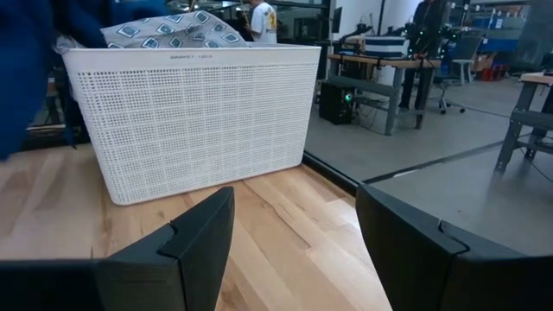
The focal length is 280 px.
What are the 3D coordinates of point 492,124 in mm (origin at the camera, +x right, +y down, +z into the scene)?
(2944, -414, 3751)

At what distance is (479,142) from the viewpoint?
314.5cm

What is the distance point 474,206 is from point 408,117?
2.133 metres

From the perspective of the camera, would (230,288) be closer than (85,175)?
Yes

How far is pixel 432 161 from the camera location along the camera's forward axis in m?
2.666

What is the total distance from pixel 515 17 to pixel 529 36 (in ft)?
1.397

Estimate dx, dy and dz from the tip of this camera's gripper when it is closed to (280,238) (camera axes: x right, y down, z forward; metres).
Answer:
(-0.004, 0.088, 0.249)

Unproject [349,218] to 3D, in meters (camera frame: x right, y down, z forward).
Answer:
(0.106, 0.090, 0.399)

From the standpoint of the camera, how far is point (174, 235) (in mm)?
67

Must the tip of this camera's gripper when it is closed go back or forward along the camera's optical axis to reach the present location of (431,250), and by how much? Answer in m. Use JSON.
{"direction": "back", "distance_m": 0.046}

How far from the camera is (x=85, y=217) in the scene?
38.8 centimetres

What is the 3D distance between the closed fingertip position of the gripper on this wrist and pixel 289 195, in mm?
345

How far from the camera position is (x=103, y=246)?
336 millimetres

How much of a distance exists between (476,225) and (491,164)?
1159 mm

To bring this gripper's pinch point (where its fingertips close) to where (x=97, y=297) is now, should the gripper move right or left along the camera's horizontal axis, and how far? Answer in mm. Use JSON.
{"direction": "left", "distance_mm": 34}

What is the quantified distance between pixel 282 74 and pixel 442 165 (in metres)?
2.651

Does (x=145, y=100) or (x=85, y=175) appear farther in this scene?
(x=85, y=175)

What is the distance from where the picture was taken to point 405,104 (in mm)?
3562

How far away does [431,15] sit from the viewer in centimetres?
303.7

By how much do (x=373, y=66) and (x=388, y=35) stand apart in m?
0.355

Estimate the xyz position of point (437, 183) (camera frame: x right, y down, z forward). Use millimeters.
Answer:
(1326, 230, 2274)

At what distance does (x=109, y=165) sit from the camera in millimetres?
370

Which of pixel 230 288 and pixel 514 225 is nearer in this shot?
pixel 230 288

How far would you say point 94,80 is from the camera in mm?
319

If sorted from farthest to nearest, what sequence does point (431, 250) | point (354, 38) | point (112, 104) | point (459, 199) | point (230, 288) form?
point (354, 38) > point (459, 199) > point (112, 104) > point (230, 288) > point (431, 250)

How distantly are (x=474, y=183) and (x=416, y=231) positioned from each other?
107.86 inches

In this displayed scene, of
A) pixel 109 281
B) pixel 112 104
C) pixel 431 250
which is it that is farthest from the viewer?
pixel 112 104
